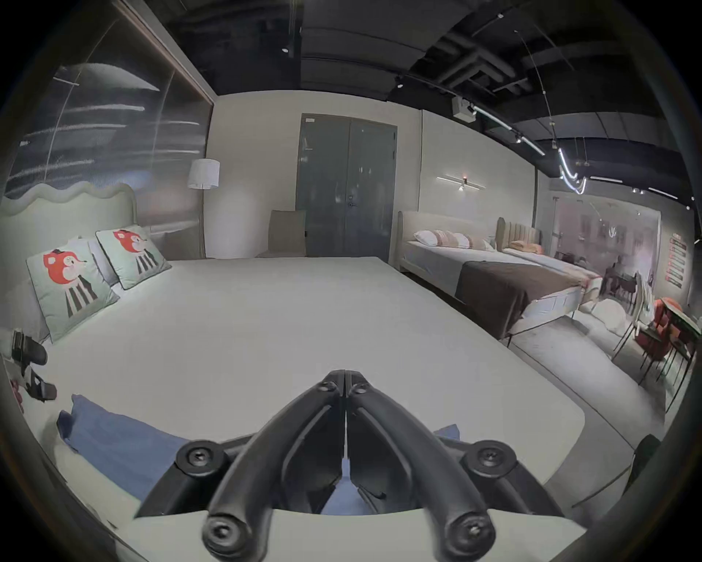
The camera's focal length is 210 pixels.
When pixel (x=176, y=206) and pixel (x=208, y=250) are compared by camera distance, the farther is pixel (x=208, y=250).
The photo places pixel (x=447, y=157) at a depth of 2.91 meters.
The distance between the camera and pixel (x=372, y=250) comes out to 3.21 meters.
The 3D distance between pixel (x=447, y=157) and pixel (x=222, y=223) comes to 3.72 meters.
Looking through the camera, pixel (x=420, y=204) is about 3.08 meters away.
